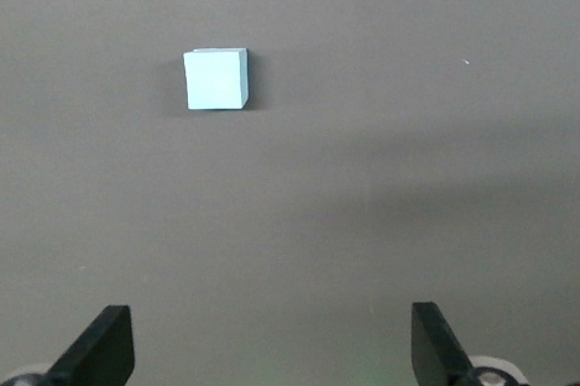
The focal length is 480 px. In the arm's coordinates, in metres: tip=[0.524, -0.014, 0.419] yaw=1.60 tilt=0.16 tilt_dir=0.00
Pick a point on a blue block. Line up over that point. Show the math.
Blue block: pixel (217, 71)
Spot straight below the gripper: (296, 119)
Error right in the image ≈ -0.081 m
Error up in the image ≈ 0.064 m
Image right, in the arm's axes = (cos(yaw), sin(yaw)) = (cos(1.60), sin(1.60)) = (-0.029, 1.000)
Image up, in the arm's axes = (-sin(yaw), cos(yaw)) = (-1.000, -0.029)
Move = error right × image right + error up × image up = -0.081 × (-0.029, 1.000) + 0.064 × (-1.000, -0.029) = (-0.062, -0.083) m
New position = tip + move = (0.524, -0.014) + (-0.062, -0.083) = (0.462, -0.097) m
Length of the move = √((-0.062)² + (-0.083)²) = 0.104 m
Lined up already (within 0.02 m)? 0.104 ≥ 0.02, so no
